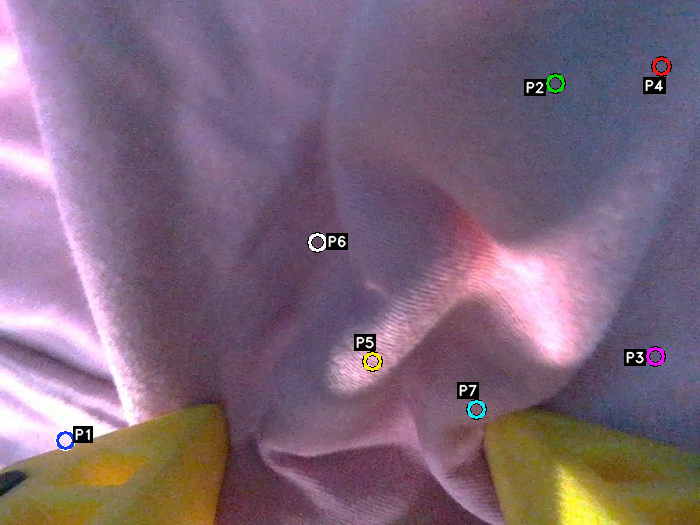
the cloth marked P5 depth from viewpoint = 8 cm.
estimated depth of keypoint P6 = 9 cm.
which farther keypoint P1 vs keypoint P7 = Keypoint P1.
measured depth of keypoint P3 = 7 cm.
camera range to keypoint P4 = 6 cm.
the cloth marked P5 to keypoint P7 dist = 2 cm.
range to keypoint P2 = 7 cm.
